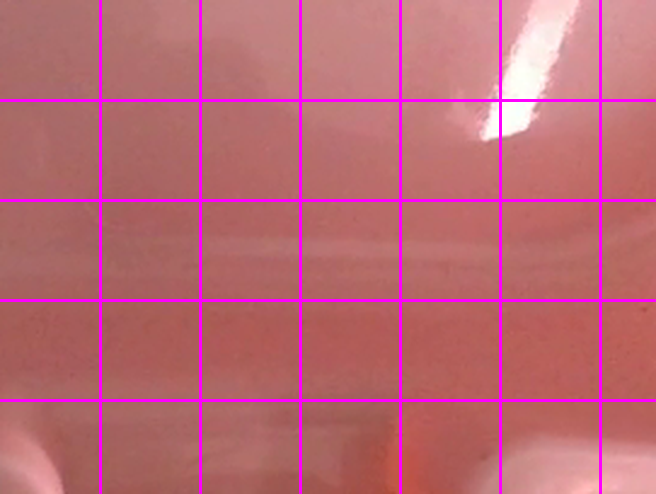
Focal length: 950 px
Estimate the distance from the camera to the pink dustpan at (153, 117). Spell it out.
Nine centimetres

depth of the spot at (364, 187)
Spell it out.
Ten centimetres

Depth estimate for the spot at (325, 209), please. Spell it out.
Ten centimetres

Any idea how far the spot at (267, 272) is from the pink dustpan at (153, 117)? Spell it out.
Two centimetres

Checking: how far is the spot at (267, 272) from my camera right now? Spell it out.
Ten centimetres

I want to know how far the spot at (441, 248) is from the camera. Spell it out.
Ten centimetres

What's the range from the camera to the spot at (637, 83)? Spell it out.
Ten centimetres

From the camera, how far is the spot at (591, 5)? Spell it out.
Ten centimetres

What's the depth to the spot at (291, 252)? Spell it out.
Ten centimetres

